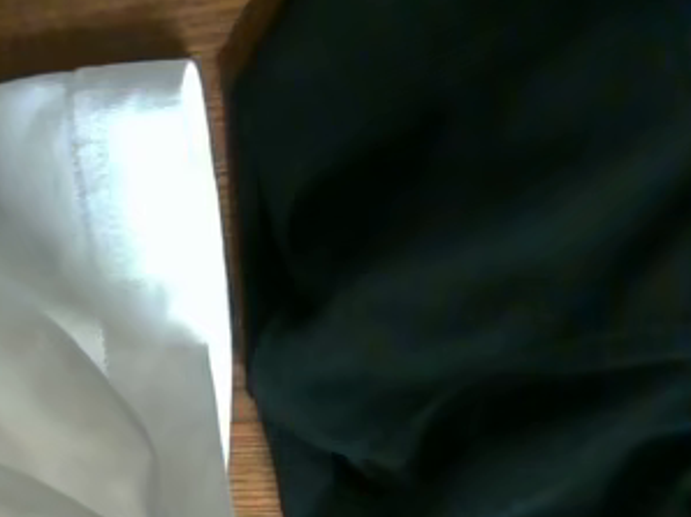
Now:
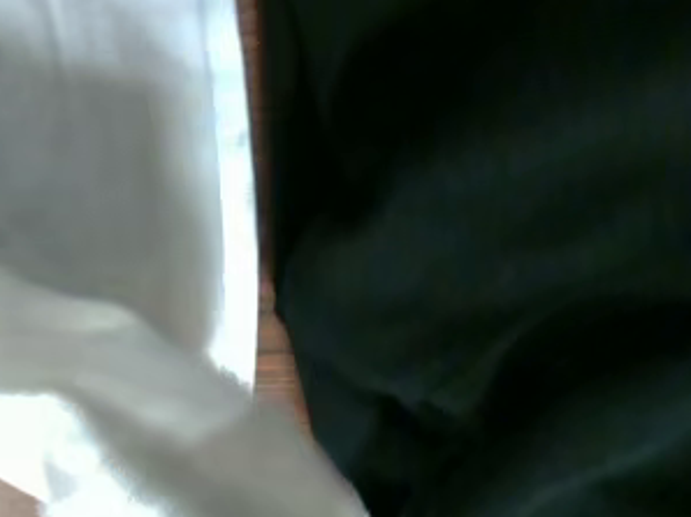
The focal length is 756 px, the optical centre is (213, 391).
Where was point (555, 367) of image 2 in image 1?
[468, 430]
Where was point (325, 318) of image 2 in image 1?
[285, 393]
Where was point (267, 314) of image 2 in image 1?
[240, 390]
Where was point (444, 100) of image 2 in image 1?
[368, 230]
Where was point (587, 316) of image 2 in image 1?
[490, 389]
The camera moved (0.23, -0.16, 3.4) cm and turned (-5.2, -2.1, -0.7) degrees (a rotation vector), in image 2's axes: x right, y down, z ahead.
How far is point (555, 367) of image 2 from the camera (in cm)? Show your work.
In image 1: (468, 430)
Lens distortion: small
With the camera's turn undone = (468, 430) rotated by (5.2, 2.1, 0.7) degrees = (499, 365)
Disparity in x = 499 - 555 = -56 px
Pixels from centre = 499 - 213 = 286 px
Depth = (focal length * move right - pixels from centre * move ahead) / disparity = (756 * 0.23 - 286 * 3.4) / (-56) = (173.88 - 972.4) / (-56) = -798.52 / (-56) = 14.3 cm
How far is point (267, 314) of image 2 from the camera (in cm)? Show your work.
In image 1: (240, 390)
Lens distortion: small
With the camera's turn undone = (240, 390) rotated by (5.2, 2.1, 0.7) degrees = (268, 322)
Disparity in y = 322 - 314 = 8 px, too small to triangulate
Estimated depth ≈ 16.7 cm
